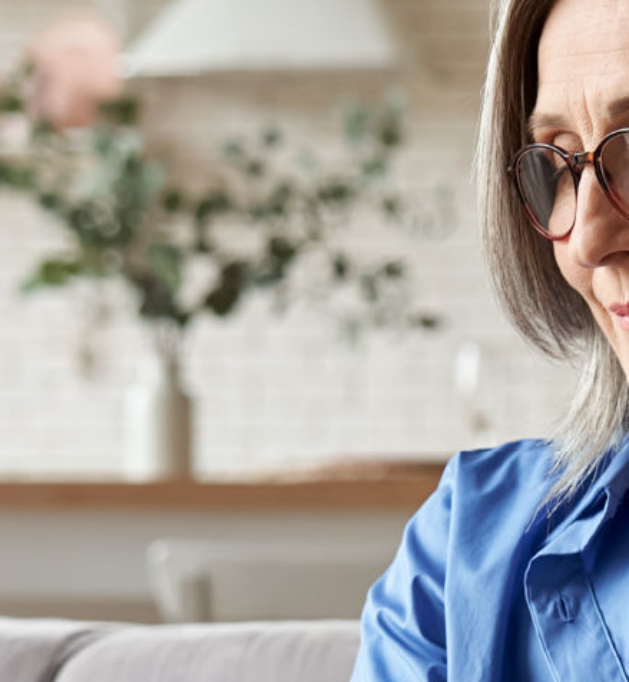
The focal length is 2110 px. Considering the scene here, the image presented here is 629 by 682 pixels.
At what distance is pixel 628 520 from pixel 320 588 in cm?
148

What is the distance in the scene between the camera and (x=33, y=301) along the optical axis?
20.5 feet

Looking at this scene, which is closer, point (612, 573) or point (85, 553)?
point (612, 573)

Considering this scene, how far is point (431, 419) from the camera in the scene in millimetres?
6086

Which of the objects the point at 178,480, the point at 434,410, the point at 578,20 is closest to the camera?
the point at 578,20

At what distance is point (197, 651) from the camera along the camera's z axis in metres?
1.77

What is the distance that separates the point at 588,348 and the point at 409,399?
4.54m

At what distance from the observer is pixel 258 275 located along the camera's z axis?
357cm

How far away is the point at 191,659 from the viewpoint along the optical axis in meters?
1.76

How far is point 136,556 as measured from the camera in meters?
3.18

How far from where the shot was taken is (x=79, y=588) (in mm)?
3184

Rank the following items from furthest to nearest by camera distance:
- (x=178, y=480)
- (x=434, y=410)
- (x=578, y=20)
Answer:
(x=434, y=410) → (x=178, y=480) → (x=578, y=20)

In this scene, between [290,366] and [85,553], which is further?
[290,366]

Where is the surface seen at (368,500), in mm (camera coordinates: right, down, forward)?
(79, 234, 3080)

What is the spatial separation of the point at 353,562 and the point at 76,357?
348cm

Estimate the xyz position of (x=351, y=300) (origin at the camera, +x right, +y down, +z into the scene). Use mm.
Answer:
(111, -120, 6238)

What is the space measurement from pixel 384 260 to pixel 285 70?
0.61m

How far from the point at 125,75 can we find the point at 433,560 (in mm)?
4718

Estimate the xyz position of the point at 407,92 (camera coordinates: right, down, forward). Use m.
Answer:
(0.27, -0.72, 6.19)

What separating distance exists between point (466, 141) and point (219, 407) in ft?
3.45

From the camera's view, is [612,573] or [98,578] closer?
[612,573]

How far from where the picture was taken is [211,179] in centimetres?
622

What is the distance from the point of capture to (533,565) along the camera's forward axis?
136cm
